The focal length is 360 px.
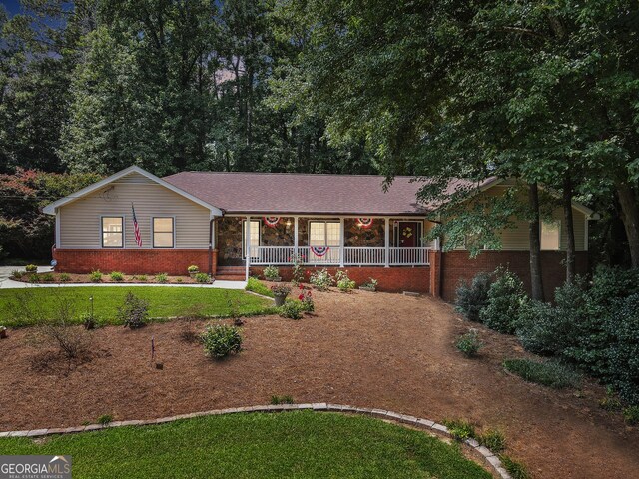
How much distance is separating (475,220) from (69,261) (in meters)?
15.7

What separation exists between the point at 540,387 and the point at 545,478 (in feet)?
8.96

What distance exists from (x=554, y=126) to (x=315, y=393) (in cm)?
780

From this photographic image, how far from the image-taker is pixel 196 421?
511 cm

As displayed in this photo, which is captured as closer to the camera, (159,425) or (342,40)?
(159,425)

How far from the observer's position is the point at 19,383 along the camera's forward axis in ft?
19.4

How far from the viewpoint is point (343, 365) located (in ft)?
23.3

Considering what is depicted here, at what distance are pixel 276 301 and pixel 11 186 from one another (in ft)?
64.6

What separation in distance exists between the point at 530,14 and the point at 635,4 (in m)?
2.06

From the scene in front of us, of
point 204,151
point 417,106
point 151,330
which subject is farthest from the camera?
point 204,151

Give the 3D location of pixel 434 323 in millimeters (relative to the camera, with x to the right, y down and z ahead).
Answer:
(3394, 2483, 10609)

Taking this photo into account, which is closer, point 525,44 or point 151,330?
point 151,330

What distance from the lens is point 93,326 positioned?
8.19 m

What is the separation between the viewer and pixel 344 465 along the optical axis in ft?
14.0

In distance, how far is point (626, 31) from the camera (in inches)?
297

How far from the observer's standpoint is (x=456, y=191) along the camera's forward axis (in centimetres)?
1259

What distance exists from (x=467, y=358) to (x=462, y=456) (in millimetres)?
3635

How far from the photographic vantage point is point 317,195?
17.5 metres

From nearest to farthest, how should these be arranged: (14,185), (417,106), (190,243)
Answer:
(417,106), (190,243), (14,185)

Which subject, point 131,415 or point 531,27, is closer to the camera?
point 131,415

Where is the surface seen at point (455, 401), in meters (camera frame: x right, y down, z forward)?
(2.29, 2.73, 6.06)

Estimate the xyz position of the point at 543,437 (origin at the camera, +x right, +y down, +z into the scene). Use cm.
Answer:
(323, 285, 519)

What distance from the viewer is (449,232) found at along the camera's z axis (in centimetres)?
1125
